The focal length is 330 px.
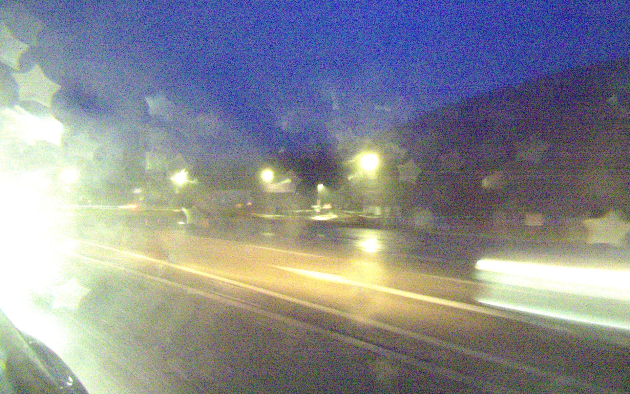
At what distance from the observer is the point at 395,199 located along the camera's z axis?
4321cm

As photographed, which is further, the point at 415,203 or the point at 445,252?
the point at 415,203

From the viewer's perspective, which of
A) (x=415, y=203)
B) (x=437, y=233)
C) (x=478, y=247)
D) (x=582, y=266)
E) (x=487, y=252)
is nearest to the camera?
(x=582, y=266)

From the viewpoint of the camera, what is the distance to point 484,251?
817 centimetres

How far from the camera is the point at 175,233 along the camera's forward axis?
49.6 ft

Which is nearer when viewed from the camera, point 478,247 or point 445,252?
point 445,252

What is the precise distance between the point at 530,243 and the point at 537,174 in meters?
74.7

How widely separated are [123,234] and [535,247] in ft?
51.6

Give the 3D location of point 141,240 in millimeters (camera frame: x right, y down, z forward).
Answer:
(-6370, 1654, 12374)

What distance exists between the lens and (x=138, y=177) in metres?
45.1

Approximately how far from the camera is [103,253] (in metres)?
9.55

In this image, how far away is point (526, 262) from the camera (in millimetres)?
6826

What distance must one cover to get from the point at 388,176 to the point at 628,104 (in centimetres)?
2625

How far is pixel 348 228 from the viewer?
15040 mm

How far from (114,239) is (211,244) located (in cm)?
544

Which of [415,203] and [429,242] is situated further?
[415,203]

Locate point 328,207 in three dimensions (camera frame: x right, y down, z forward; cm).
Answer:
(276, 163, 4886)

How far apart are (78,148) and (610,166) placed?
1523 inches

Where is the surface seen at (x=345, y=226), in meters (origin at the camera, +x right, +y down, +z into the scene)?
(1.73, 1.46, 15.92)

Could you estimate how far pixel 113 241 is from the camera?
12.2 m

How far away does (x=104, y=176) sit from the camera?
141 ft

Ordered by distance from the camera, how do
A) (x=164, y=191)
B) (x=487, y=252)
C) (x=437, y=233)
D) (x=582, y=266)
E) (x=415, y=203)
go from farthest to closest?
(x=164, y=191), (x=415, y=203), (x=437, y=233), (x=487, y=252), (x=582, y=266)

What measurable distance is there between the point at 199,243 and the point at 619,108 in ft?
149
